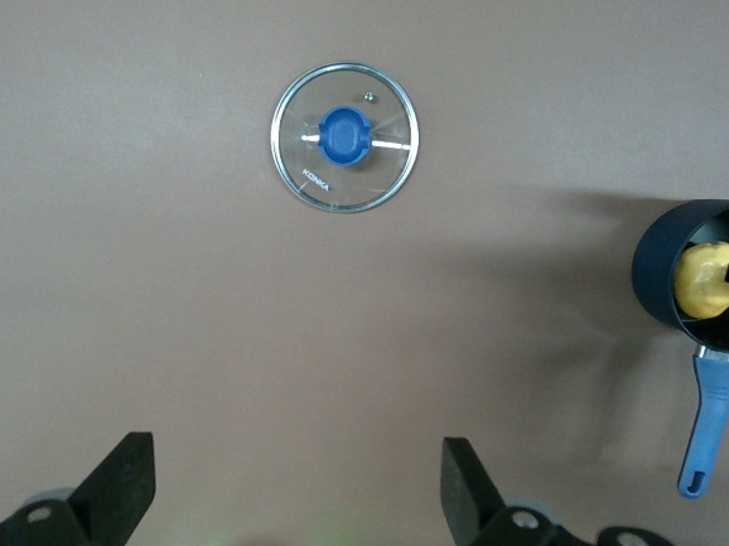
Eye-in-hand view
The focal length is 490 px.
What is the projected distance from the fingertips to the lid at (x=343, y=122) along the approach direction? Approx. 37.7 centimeters.
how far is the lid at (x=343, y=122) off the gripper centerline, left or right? 2.5 centimeters to the right.
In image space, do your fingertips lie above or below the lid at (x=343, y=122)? Below.
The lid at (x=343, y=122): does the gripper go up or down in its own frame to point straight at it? Up.
